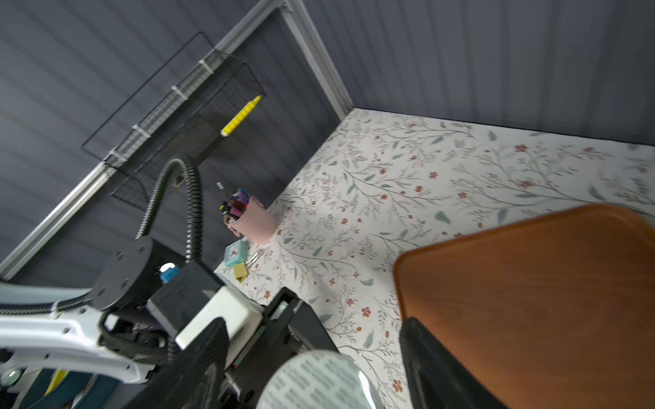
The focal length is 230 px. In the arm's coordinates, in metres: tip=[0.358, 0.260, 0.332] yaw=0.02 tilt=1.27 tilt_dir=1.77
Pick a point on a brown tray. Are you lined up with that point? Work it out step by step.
Brown tray: at (533, 296)
Spot straight below the gripper: (443, 399)
Offset right in the image ~ 0.142 m
Offset up in the image ~ 0.092 m
Image right, in the arm's axes = (cos(yaw), sin(yaw)) = (cos(0.02), sin(0.02)) = (1.000, 0.020)
Image up, in the arm's axes = (-sin(yaw), cos(yaw)) = (-0.020, 1.000)
Move = offset right * image right + offset up * image up = 0.142 * (1.000, 0.020) + 0.092 * (-0.020, 1.000) = (0.140, 0.095) m
Goal = tip + move = (0.358, 0.260) + (0.140, 0.095) = (0.498, 0.355) m
Length of the move = sqrt(0.140**2 + 0.095**2) = 0.169 m
Lined up (within 0.02 m)? 0.169 >= 0.02, so no
